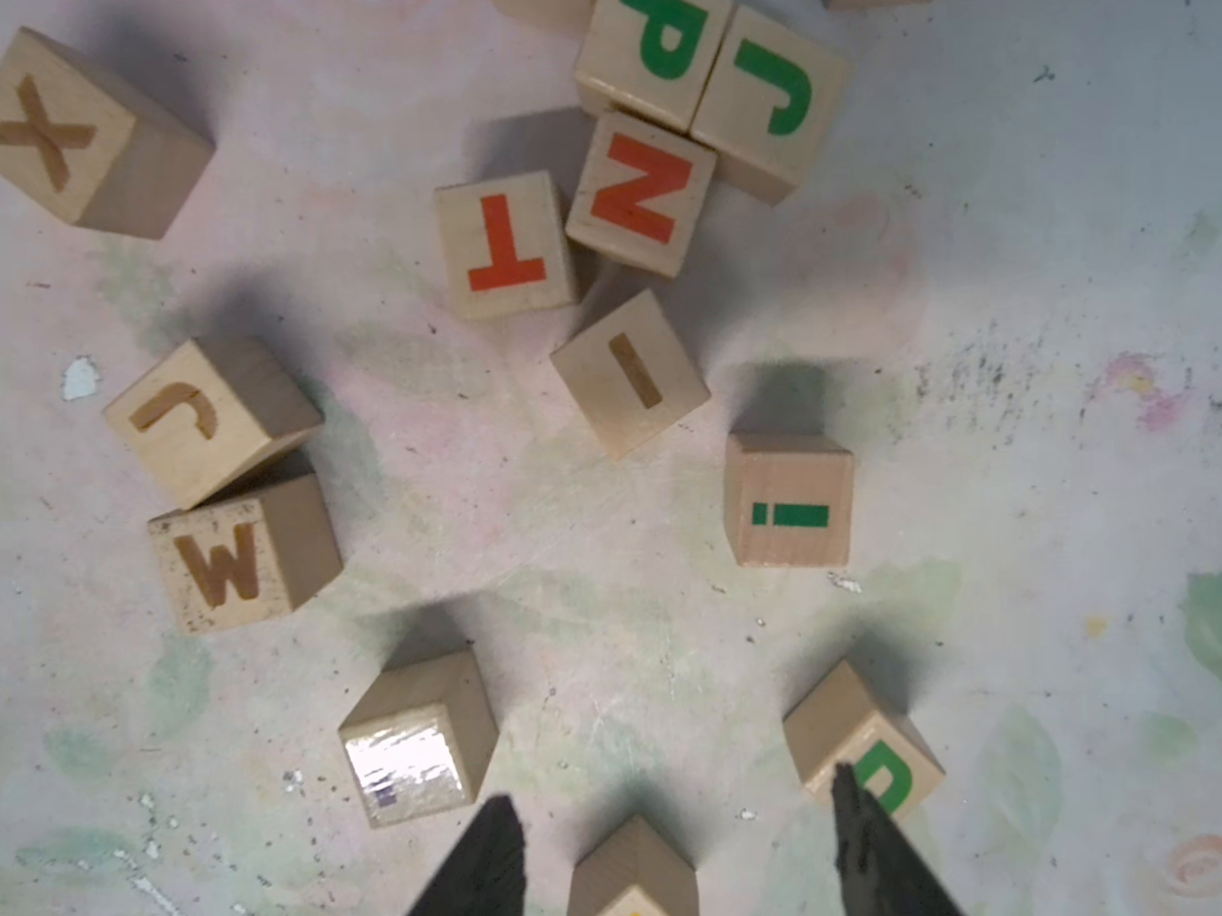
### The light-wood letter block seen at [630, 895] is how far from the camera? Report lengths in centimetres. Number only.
19.1

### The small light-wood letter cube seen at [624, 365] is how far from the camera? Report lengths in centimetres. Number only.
16.9

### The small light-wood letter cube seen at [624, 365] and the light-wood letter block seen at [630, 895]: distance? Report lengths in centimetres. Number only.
14.0

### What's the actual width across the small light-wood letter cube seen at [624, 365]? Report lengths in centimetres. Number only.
2.9

